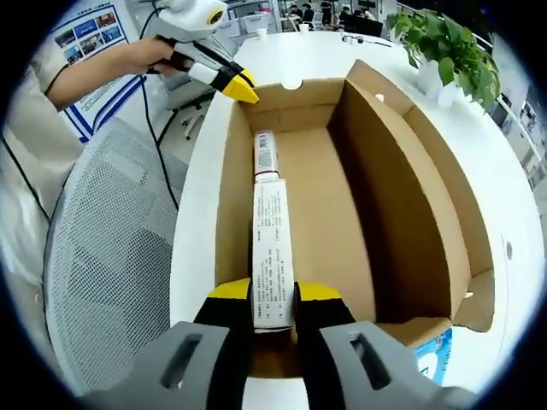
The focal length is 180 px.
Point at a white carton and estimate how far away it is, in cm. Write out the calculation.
Pixel: (272, 251)
Endpoints: (252, 254), (291, 254)
Apparent size = 291 - 252 = 39 px
True size ≈ 2.7 cm
Distance from the camera = focal length · true size / apparent size = 180 · 2.7 / 39 = 12.5 cm
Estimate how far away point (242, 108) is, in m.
0.220
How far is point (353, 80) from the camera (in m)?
0.193
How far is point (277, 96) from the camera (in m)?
0.215
